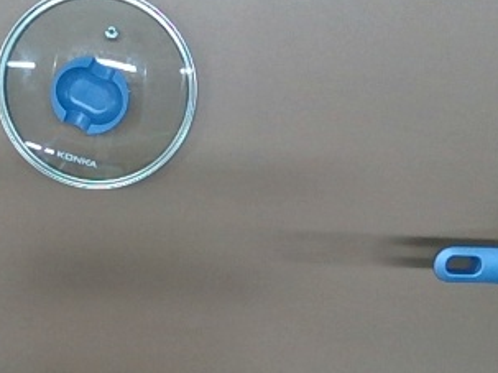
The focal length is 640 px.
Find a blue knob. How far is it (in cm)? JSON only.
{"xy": [89, 89], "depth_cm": 51.5}
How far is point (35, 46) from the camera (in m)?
0.529
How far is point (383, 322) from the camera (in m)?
0.604
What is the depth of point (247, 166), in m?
0.562
